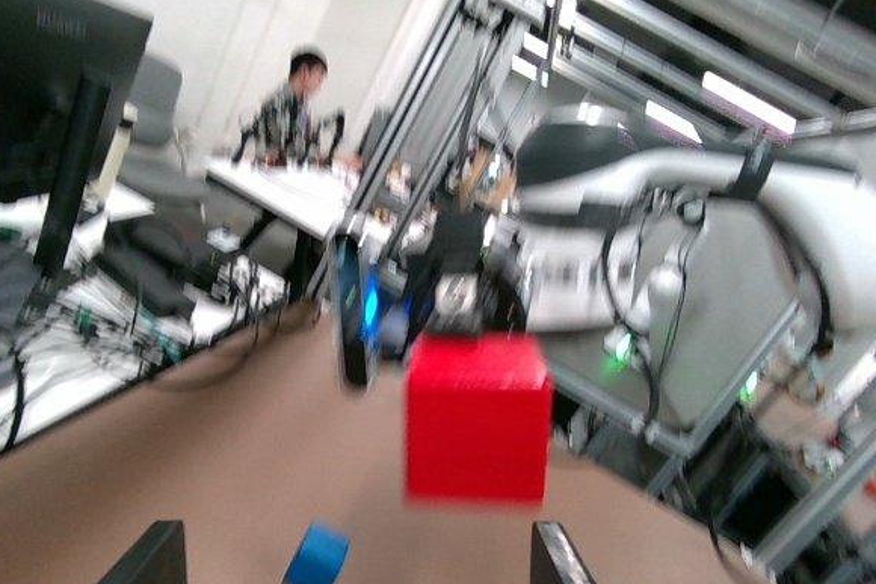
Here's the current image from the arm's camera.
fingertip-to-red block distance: 0.133 m
